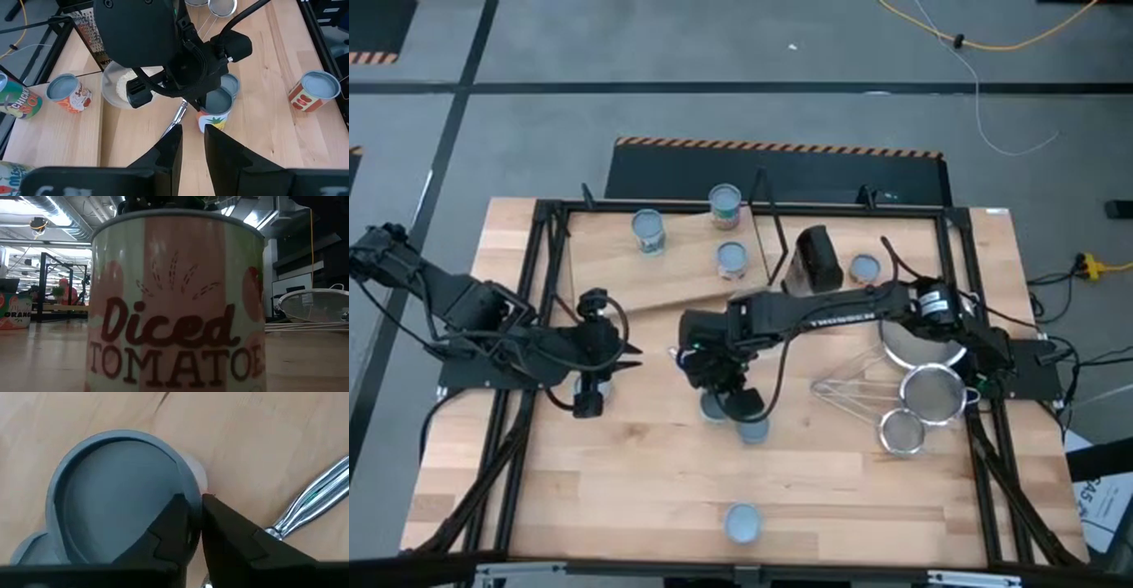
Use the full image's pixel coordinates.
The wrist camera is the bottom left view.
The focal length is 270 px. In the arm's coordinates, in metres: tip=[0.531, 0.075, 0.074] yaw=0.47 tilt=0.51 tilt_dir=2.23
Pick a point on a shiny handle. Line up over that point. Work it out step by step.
Shiny handle: pixel (336, 484)
Going straight down, the gripper lands at: (194, 506)
Offset right in the picture ~ 0.090 m
Offset up in the picture ~ 0.015 m
Picture right, in the arm's axes = (cos(yaw), sin(yaw)) = (cos(0.47), sin(0.47)) = (0.892, 0.453)
Picture up, in the arm's axes = (-sin(yaw), cos(yaw)) = (-0.453, 0.892)
Move = offset right * picture right + offset up * picture up = 0.090 * (0.892, 0.453) + 0.015 * (-0.453, 0.892) = (0.073, 0.054) m
New position = tip + move = (0.531, 0.075) + (0.073, 0.054) = (0.604, 0.129) m
Length of the move = sqrt(0.073**2 + 0.054**2) = 0.091 m
Lined up already (within 0.02 m)? 0.091 >= 0.02, so no
